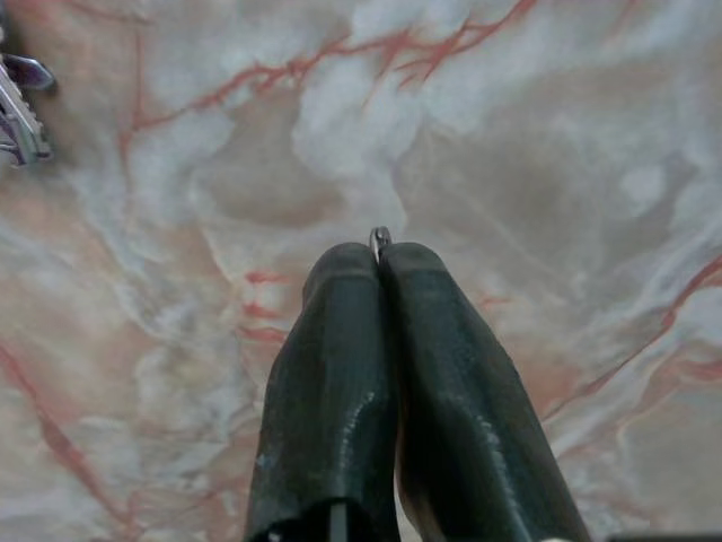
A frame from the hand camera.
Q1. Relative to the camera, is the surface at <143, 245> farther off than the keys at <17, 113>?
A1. Yes

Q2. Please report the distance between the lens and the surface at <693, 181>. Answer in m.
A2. 0.226 m

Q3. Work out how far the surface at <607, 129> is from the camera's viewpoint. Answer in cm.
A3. 20.8 cm

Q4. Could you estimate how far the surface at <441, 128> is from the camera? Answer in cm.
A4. 20.4 cm

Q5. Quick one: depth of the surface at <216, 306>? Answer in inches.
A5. 9.9 in

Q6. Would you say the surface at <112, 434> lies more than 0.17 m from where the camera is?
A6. Yes

